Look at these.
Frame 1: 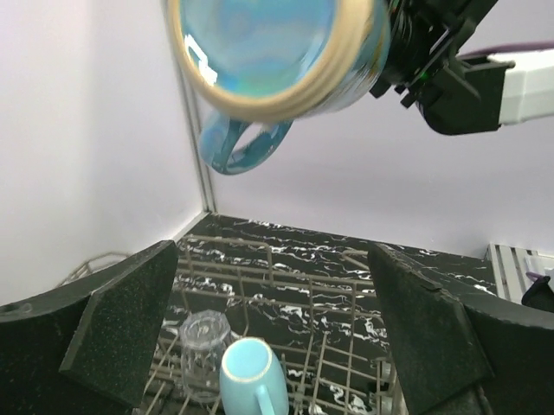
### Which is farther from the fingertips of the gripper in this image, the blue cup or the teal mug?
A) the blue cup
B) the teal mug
A

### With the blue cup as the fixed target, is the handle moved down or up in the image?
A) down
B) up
A

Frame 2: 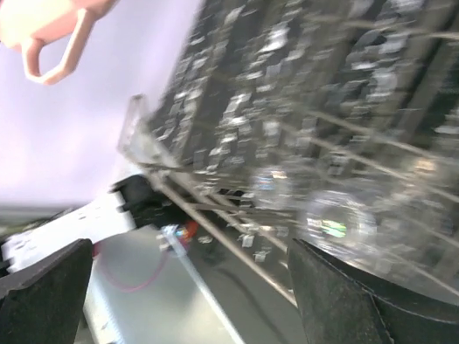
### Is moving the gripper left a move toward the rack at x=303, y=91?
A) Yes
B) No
B

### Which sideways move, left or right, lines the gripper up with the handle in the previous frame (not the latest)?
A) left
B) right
A

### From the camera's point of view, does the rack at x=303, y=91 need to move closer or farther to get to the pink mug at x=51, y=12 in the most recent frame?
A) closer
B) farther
A

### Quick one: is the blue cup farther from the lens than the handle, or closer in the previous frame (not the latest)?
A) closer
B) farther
B

